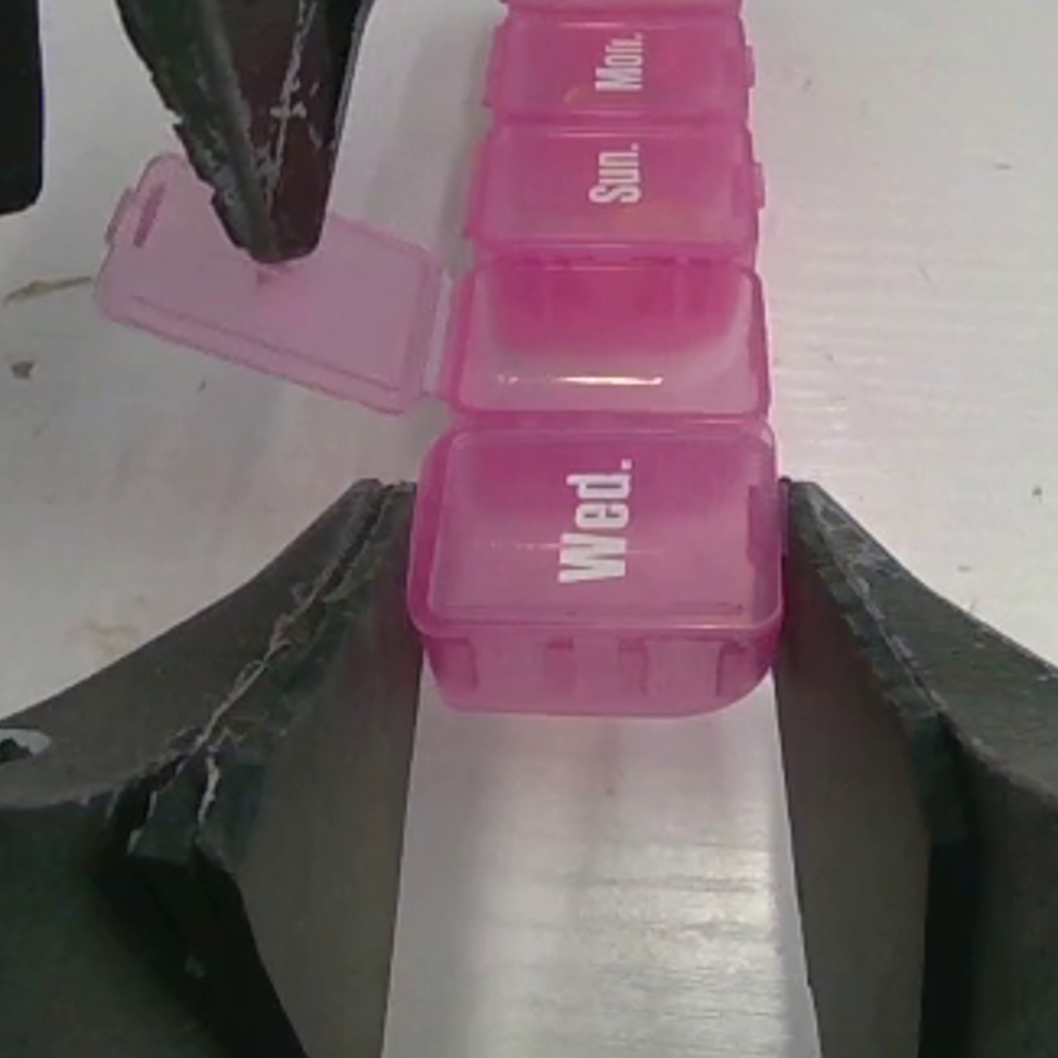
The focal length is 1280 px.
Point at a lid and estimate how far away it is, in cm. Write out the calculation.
Location: (343, 317)
Edges: (111, 226), (435, 344)
Size in pixels = √((435 - 111)² + (344 - 226)²) = 345 px
Real size ≈ 4.0 cm
Distance = focal length · real size / size in pixels = 1280 · 4.0 / 345 = 14.8 cm
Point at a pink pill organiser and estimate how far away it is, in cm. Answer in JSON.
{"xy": [594, 529], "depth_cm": 13.4}
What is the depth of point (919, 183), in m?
0.214
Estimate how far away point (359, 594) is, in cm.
10.8
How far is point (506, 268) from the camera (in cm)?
16.1
